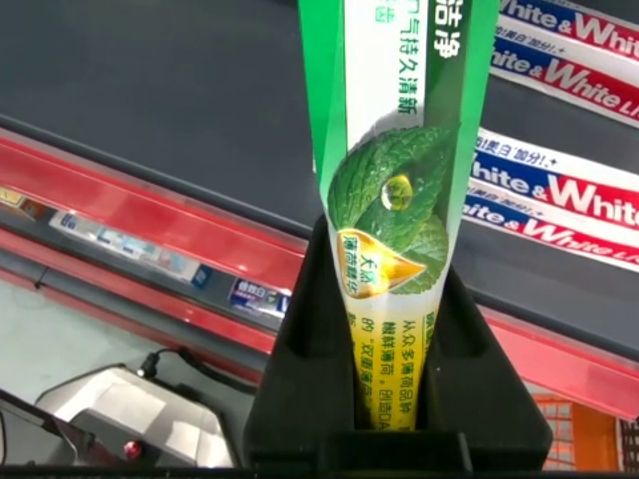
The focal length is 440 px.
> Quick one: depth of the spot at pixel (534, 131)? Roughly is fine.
27 cm or so.
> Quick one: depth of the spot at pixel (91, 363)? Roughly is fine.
106 cm or so.
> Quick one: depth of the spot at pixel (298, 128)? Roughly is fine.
27 cm or so.
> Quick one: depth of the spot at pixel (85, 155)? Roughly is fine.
26 cm or so.
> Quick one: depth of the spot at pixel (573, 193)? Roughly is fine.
20 cm or so.
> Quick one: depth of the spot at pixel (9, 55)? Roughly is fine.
30 cm or so.
